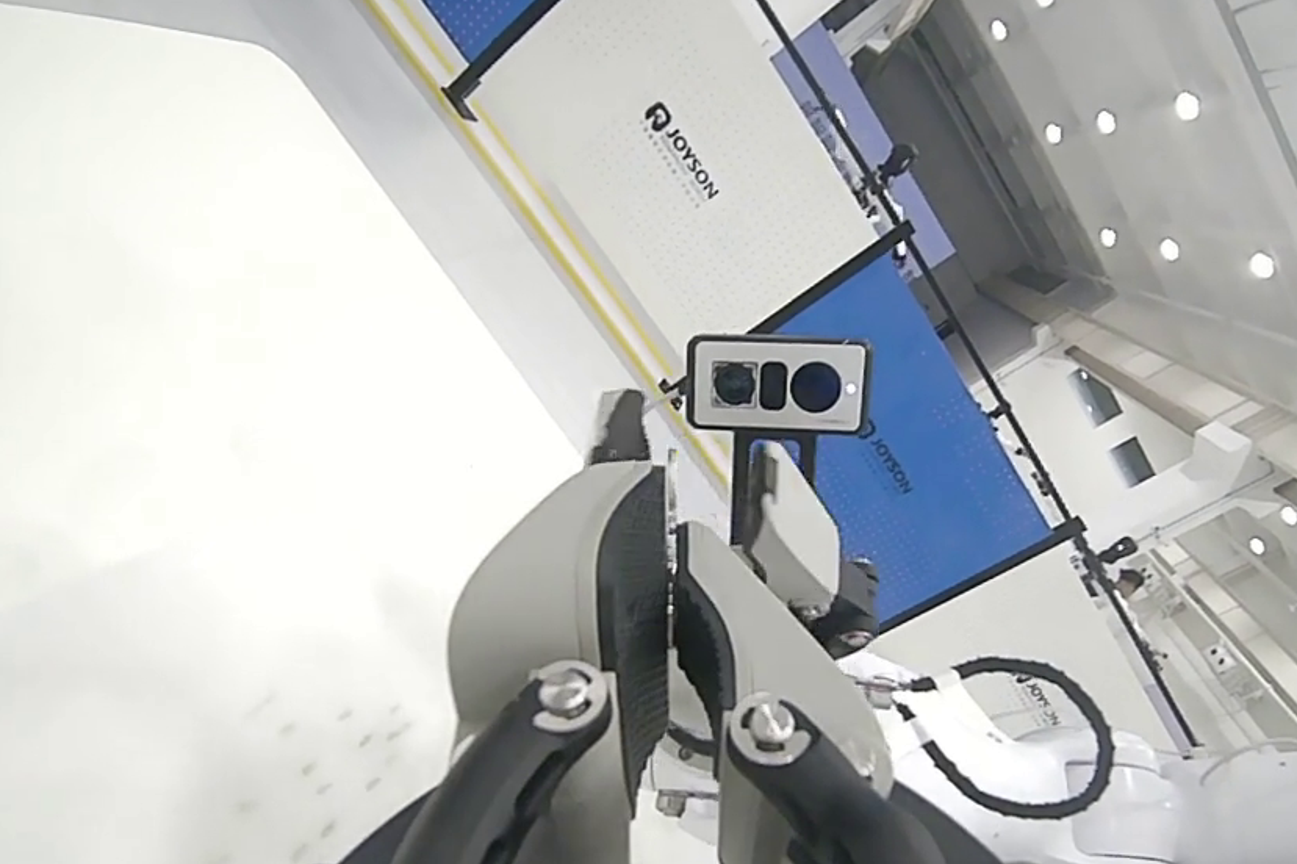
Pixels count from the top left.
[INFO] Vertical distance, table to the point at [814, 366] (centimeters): 23.7
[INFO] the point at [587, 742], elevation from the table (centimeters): 21.0
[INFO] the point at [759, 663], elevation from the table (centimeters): 22.7
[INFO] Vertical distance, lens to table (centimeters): 26.1
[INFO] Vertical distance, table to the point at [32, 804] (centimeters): 0.0
